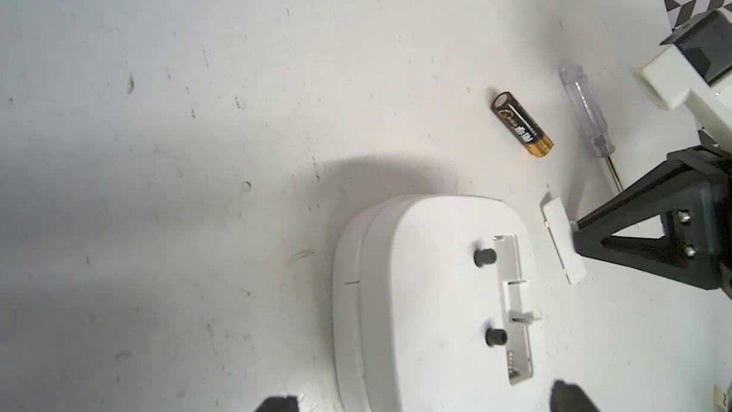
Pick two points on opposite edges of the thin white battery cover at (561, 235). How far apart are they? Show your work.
Physical span ≈ 6.2 cm
Opposite edges: (547, 197), (580, 281)
Apparent span = √((580 − 547)² + (281 − 197)²) = 90 px
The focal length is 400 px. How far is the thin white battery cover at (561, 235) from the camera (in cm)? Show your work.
Distance from the camera = focal length × physical span ÷ apparent span = 400 × 6.2 ÷ 90 = 27.6 cm
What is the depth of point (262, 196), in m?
0.154
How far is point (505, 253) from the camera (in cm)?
18.2
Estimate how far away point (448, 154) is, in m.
0.227
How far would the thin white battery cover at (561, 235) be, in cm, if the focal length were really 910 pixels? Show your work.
Distance from the camera = focal length × physical span ÷ apparent span = 910 × 6.2 ÷ 90 = 62.7 cm
